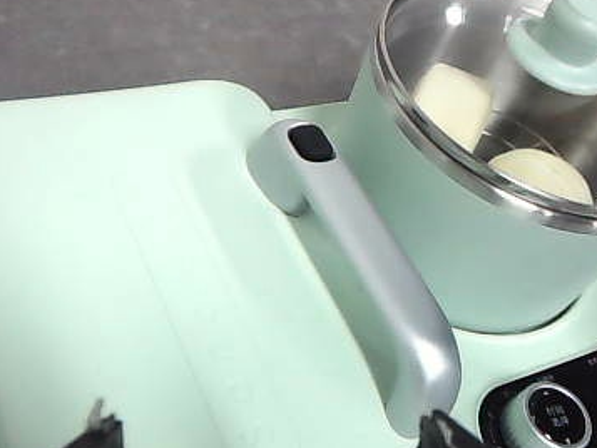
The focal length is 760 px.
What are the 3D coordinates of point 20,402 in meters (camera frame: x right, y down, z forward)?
(-0.093, 0.060, 0.250)

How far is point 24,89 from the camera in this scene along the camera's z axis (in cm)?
46.0

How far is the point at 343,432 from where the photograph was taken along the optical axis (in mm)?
274

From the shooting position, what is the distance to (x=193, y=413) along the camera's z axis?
0.263 m

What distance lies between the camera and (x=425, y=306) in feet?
0.900

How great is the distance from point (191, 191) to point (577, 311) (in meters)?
0.210

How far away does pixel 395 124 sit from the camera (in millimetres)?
327

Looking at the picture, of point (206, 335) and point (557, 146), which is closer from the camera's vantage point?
point (206, 335)

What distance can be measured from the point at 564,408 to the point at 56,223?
22.7 cm

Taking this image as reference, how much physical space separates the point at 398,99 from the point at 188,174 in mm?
97

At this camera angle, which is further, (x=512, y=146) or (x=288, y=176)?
(x=512, y=146)

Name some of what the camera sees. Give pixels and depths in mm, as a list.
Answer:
- buns (457, 102): 366 mm

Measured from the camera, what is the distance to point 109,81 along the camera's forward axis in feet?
1.594

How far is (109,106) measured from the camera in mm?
347

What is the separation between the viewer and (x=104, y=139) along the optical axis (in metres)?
0.334

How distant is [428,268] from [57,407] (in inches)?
6.89

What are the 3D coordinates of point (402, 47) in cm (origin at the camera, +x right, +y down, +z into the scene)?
(5.1, -8.6, 37.8)

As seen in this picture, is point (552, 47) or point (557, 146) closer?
point (552, 47)
